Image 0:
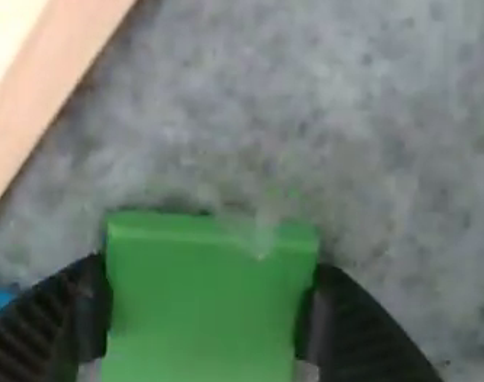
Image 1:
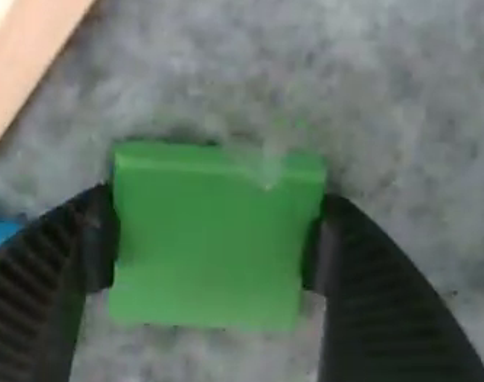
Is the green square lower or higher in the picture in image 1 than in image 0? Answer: higher
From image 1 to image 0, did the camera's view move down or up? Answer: up
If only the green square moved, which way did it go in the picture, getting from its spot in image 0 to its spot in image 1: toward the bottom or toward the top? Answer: toward the top
